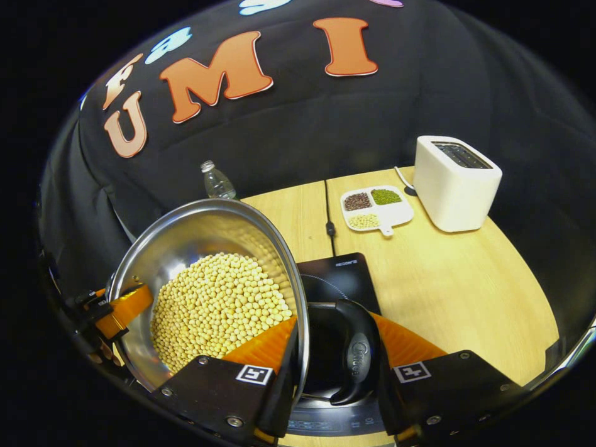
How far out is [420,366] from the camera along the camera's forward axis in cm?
4.9

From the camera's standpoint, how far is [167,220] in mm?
211

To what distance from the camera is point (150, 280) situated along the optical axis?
0.212 meters

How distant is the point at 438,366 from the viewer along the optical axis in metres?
0.046
